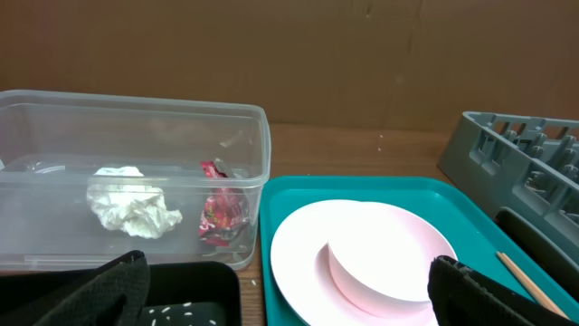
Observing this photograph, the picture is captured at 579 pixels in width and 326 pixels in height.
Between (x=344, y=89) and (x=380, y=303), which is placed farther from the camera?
(x=344, y=89)

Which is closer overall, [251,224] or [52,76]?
[251,224]

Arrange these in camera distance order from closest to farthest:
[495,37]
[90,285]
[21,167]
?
1. [90,285]
2. [21,167]
3. [495,37]

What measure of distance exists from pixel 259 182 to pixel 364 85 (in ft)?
1.432

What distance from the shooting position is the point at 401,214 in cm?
31.7

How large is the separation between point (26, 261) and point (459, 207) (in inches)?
20.04

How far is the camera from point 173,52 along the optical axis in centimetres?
53.4

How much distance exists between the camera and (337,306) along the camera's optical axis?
0.259 meters

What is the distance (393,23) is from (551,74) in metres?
0.397

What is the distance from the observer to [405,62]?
0.590 meters

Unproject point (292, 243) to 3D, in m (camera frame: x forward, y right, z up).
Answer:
(0.308, 0.002, -0.083)

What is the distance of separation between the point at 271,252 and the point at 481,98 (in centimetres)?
61.9

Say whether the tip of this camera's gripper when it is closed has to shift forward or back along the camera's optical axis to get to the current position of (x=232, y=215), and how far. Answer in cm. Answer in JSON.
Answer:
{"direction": "forward", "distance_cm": 17.2}

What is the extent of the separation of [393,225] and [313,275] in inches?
4.14

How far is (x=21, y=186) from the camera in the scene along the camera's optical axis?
0.729ft

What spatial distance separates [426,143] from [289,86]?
0.313 metres

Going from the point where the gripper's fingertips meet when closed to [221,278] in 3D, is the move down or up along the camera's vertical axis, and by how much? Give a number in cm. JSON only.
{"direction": "down", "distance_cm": 6.2}

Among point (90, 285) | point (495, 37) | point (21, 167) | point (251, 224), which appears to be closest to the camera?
point (90, 285)

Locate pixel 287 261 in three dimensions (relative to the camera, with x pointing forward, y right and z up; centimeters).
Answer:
(28.6, -0.3, -9.5)

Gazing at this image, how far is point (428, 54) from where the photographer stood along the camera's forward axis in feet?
1.923

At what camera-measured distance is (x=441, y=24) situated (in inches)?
22.01

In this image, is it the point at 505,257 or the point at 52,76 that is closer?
the point at 505,257

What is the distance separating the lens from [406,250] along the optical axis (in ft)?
0.990

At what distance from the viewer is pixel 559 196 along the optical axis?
331 millimetres

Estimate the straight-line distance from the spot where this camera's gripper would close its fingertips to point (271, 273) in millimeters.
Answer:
205

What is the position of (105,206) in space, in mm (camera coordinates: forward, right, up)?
(273, -173, -39)

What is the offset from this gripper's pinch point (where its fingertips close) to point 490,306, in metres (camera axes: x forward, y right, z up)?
(-0.028, 0.048, 0.001)
